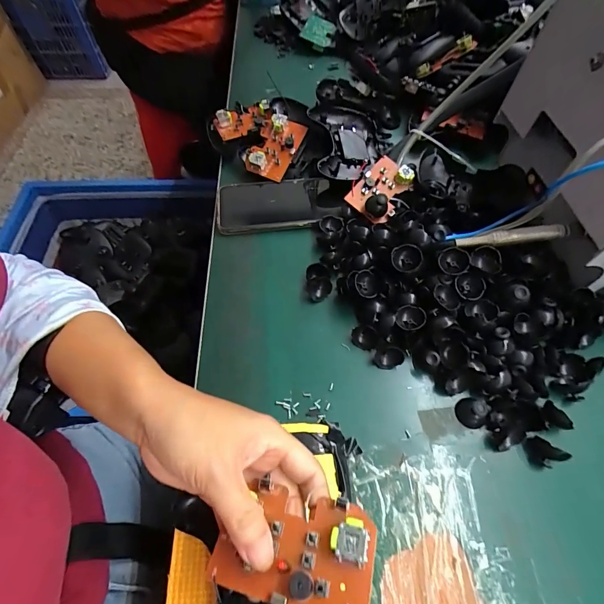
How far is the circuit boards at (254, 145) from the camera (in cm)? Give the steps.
Opposite edges: (216, 112), (292, 161)
Physical size ≈ 12.7 cm
Size in pixels = √((292 - 216)² + (161 - 112)²) = 90 px
Focal length ≈ 340 px
Depth = focal length × physical size / size in pixels = 340 × 12.7 / 90 = 48.0 cm
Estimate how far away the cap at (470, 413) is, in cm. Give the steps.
Opposite edges: (454, 409), (490, 409)
Physical size ≈ 3.2 cm
Size in pixels = 490 - 454 = 36 px
Depth = focal length × physical size / size in pixels = 340 × 3.2 / 36 = 30.2 cm
